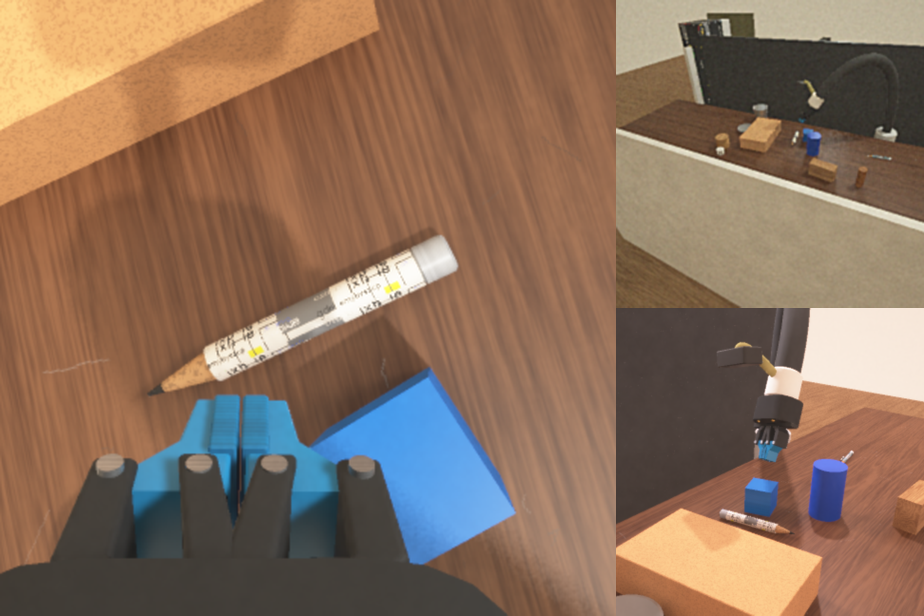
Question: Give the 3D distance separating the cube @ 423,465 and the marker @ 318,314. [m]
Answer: 0.064

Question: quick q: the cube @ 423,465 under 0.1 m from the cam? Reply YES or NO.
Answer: NO

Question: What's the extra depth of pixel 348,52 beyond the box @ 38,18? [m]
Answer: 0.034

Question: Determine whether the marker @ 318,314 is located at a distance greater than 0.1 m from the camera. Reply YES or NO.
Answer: YES

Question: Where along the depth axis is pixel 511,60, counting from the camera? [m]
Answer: 0.226

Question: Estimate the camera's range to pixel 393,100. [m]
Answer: 0.234

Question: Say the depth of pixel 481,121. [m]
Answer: 0.228

